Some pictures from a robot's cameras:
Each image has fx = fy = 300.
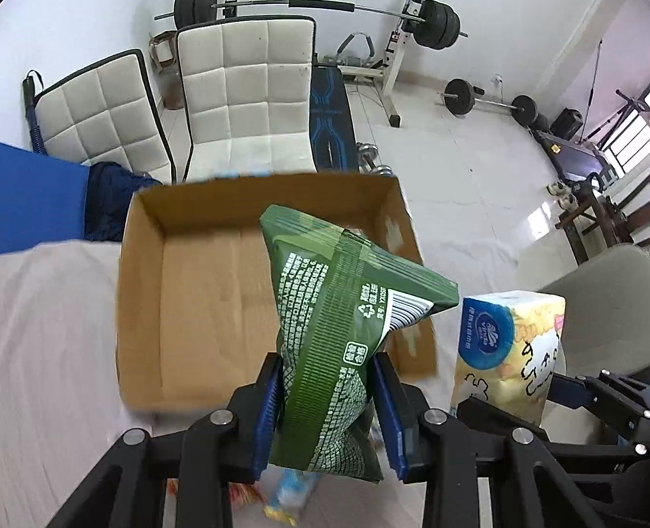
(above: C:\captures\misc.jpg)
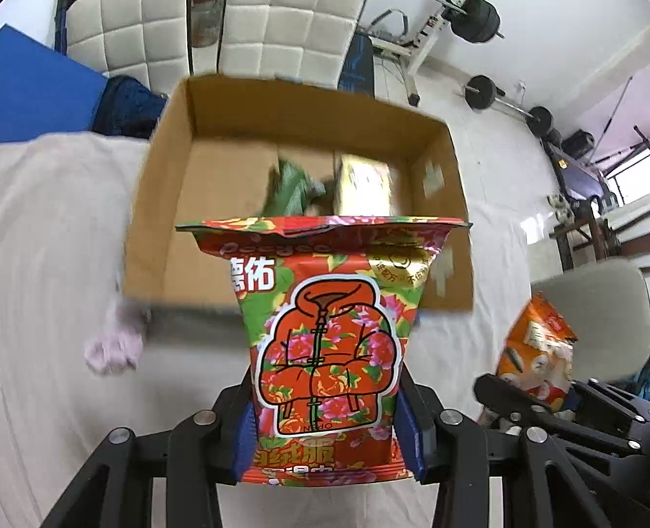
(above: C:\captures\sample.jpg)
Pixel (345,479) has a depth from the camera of 8.6 cm.
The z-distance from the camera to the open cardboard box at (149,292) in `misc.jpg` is 33.0 cm.
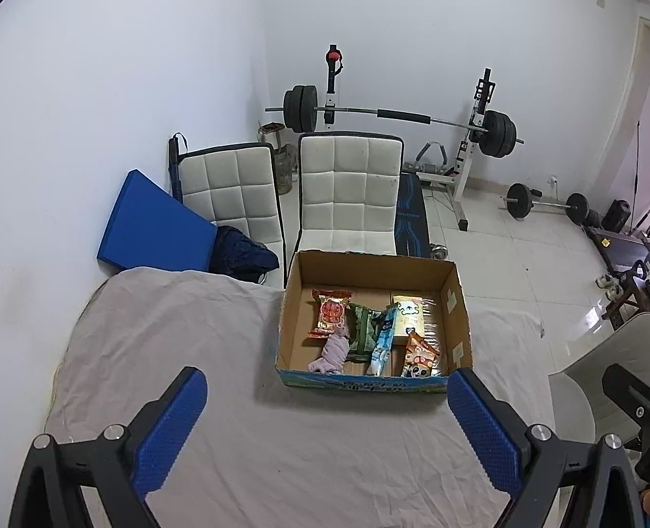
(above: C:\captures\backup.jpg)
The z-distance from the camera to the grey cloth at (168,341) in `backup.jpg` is 57.3 cm.
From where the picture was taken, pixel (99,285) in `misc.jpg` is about 35.8 cm away.
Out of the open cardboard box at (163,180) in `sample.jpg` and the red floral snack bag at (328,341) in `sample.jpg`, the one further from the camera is the open cardboard box.
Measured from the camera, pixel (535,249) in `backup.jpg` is 183.6 cm away.
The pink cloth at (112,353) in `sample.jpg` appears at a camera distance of 25.7 cm.
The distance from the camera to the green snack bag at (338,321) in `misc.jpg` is 8.8 cm.
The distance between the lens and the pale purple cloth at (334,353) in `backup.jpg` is 51.4 cm.
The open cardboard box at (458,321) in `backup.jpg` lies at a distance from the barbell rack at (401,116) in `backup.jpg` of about 150.3 cm.
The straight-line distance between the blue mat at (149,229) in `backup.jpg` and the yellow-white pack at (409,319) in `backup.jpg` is 77.6 cm.
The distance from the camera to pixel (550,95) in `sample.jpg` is 172.2 cm.
